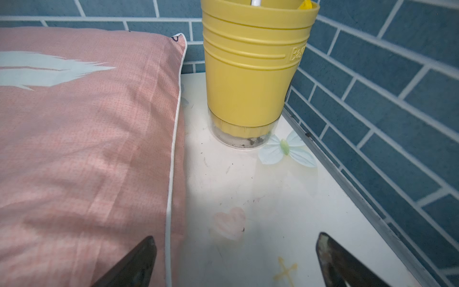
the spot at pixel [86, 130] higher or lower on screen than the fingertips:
Higher.
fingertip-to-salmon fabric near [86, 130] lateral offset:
Left: 0.113 m.
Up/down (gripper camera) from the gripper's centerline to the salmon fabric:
Up.
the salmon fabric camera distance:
0.126 m.
